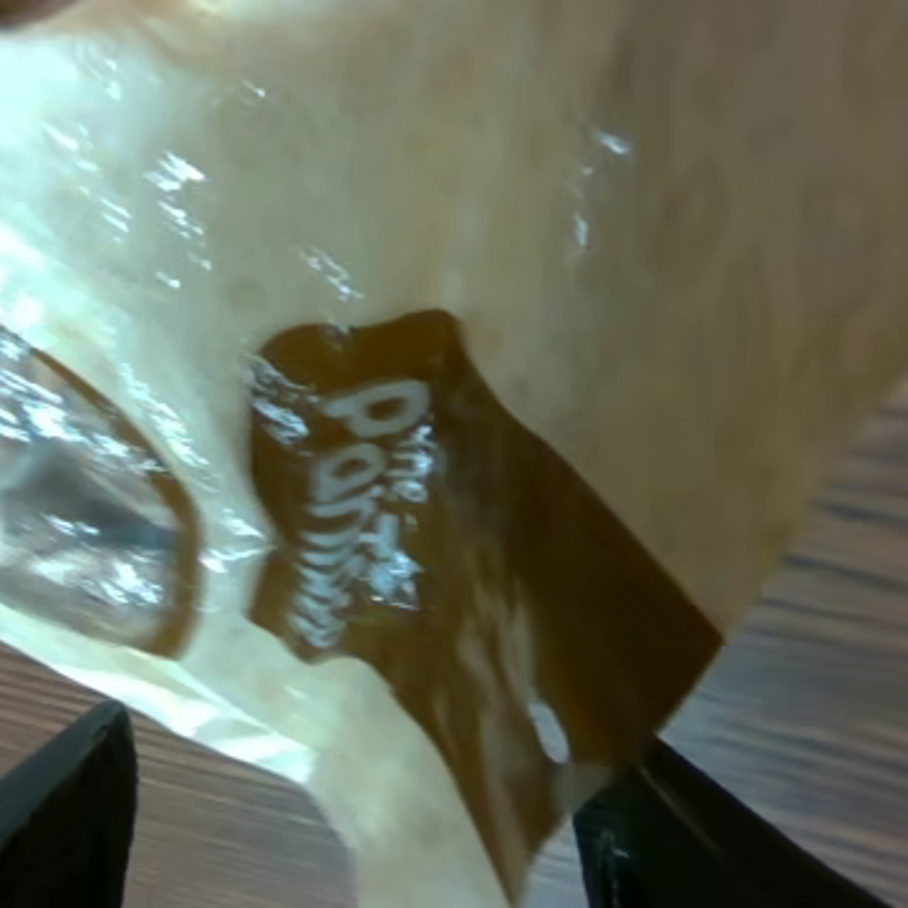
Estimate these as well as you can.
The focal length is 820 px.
Along where the gripper points, the separation between its tips and the packet is five centimetres.
In the wrist camera frame, the gripper points at the packet by going up.
